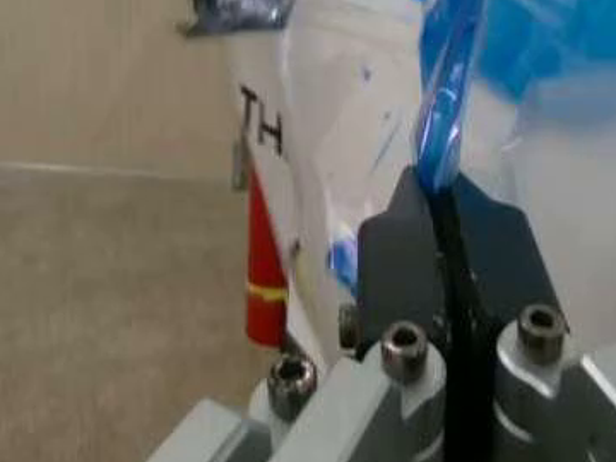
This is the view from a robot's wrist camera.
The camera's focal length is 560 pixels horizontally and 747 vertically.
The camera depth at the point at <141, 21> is 2.0 meters.
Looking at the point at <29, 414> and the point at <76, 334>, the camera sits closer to the point at <29, 414>.
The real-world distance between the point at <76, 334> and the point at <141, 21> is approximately 1.1 meters.
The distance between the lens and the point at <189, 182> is 2.1 meters.
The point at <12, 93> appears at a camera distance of 2.0 meters.
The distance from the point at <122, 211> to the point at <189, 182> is 0.4 meters.
